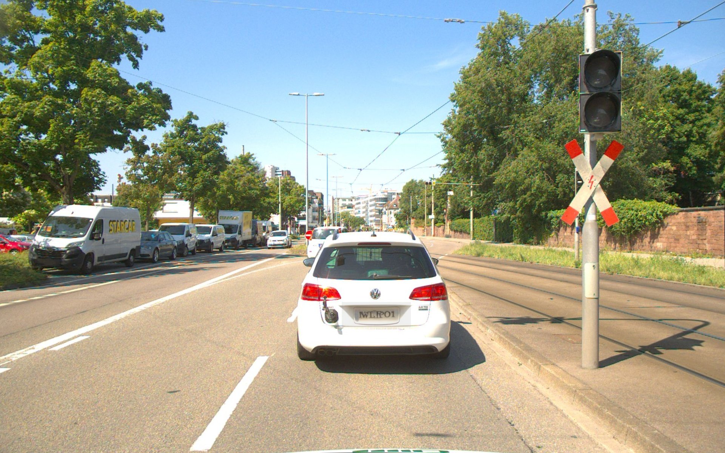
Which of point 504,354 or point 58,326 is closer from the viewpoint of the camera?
point 504,354

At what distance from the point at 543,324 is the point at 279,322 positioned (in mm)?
4225

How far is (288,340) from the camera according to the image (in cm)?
846

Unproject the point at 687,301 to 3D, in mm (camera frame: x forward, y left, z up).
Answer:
(11956, -6263, -1463)

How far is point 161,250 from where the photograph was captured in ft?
97.3

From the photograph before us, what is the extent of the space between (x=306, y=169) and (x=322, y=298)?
35741mm

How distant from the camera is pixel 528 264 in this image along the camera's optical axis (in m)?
24.9

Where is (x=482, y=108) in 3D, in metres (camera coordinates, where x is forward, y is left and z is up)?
(47.58, -8.87, 8.47)

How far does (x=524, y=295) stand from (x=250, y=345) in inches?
279

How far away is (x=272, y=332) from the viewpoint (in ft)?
29.9

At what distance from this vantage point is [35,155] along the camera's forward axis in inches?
1020

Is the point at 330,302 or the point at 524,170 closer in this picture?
the point at 330,302

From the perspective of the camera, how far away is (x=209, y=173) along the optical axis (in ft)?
156

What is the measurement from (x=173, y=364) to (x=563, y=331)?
517cm

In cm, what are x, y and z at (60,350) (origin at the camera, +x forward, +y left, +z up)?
(781, 395, -156)

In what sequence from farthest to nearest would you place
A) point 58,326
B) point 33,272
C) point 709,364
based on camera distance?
point 33,272 → point 58,326 → point 709,364

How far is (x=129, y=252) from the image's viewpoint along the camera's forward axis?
26173mm

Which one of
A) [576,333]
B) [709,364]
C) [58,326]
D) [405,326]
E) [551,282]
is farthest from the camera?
[551,282]

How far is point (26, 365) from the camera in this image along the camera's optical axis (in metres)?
6.91

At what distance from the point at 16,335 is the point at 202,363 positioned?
375 centimetres

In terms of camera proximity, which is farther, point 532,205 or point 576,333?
point 532,205

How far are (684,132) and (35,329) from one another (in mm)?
74151

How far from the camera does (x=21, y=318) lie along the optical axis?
10911 mm
